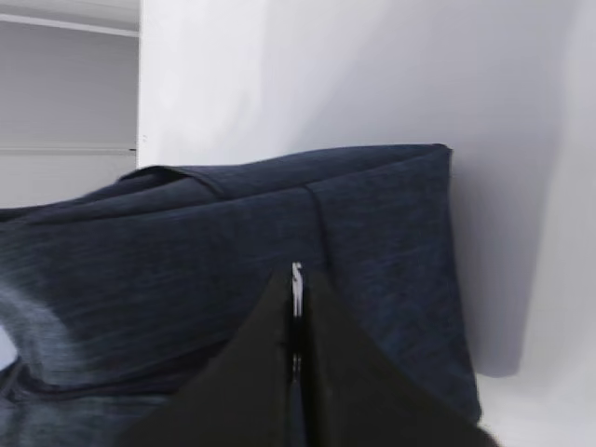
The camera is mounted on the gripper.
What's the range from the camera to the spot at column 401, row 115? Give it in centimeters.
24.5 cm
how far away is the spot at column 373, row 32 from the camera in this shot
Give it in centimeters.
26.0 cm
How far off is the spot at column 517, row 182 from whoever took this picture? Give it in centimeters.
19.1 cm
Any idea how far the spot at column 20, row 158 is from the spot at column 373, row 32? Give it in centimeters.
87.7 cm
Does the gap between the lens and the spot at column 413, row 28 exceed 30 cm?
no
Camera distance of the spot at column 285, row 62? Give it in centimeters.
34.2 cm
